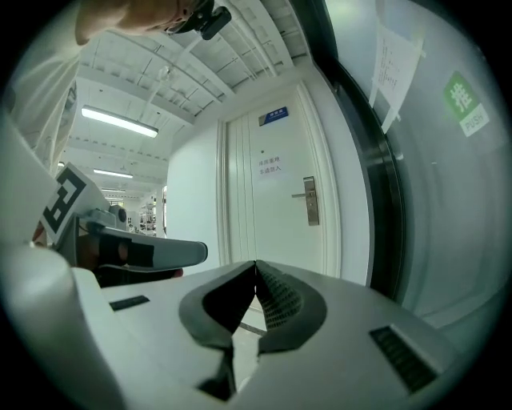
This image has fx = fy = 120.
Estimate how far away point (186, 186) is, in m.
1.59
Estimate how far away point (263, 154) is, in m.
1.02
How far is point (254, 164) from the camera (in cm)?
106.3
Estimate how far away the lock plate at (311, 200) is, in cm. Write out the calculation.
Physical span ~ 33.2 cm
Opposite edges: (308, 177), (315, 225)
Apparent span = sqrt((315 - 308)**2 + (225 - 177)**2) = 49 px
Depth = focal length * physical span / apparent span = 120 * 33.2 / 49 = 81.3 cm
